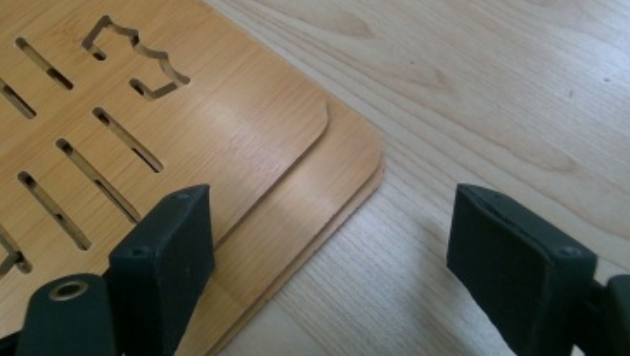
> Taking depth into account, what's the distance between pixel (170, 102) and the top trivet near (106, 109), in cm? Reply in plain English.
The estimated distance from the top trivet near (106, 109) to pixel (170, 102) is 2.2 cm.
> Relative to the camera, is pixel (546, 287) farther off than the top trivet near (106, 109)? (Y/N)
N
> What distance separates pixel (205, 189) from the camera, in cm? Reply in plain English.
Pixel (205, 189) lies at roughly 8.7 cm from the camera.
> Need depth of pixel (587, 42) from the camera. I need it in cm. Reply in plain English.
Pixel (587, 42) has a depth from the camera of 14.0 cm.
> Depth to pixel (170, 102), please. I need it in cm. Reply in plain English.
The range from the camera to pixel (170, 102) is 12.5 cm.
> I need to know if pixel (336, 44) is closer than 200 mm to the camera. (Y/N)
Y
